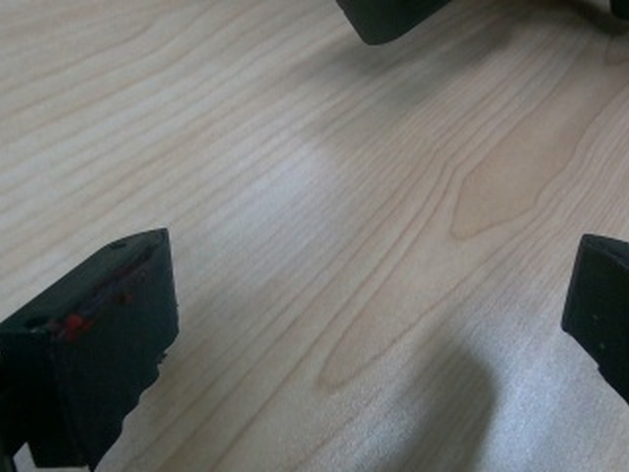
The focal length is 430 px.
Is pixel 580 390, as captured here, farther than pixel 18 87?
No

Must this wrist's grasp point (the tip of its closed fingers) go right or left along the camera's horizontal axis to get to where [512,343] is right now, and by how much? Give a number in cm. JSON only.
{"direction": "right", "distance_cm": 3.9}

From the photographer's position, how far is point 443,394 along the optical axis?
0.103 meters

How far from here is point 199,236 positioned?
117 mm

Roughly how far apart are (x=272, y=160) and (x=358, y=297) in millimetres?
51

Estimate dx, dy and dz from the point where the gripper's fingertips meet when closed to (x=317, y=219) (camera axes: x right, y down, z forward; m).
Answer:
(-0.013, -0.012, 0.011)

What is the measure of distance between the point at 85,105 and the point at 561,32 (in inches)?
7.97

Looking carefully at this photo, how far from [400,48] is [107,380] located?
0.158 metres

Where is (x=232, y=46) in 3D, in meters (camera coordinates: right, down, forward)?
(-0.030, -0.070, 0.158)

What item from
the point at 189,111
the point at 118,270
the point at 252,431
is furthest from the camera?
the point at 189,111

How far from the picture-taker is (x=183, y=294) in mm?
108

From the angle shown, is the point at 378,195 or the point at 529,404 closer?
the point at 529,404

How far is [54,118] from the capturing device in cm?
13.0

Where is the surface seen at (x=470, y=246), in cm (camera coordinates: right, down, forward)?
(4.7, 0.3, 12.6)

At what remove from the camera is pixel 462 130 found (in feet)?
0.496

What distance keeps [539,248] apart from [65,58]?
0.165m

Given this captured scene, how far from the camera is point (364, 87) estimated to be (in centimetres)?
15.6

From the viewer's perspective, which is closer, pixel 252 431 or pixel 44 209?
pixel 252 431

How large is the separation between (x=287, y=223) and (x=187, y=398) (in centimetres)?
5.2

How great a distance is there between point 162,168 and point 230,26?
7.2 centimetres

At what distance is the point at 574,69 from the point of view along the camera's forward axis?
18.0 centimetres

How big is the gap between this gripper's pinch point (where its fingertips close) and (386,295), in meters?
0.010

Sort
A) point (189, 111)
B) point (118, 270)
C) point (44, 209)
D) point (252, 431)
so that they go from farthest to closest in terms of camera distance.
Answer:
point (189, 111)
point (44, 209)
point (252, 431)
point (118, 270)

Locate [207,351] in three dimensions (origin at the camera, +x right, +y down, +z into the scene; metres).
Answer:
(-0.025, 0.027, 0.102)

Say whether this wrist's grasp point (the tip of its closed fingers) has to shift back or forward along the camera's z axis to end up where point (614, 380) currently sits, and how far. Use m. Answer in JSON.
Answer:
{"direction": "back", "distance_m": 0.038}

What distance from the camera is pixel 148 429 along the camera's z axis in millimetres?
92

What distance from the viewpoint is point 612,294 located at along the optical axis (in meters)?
0.075
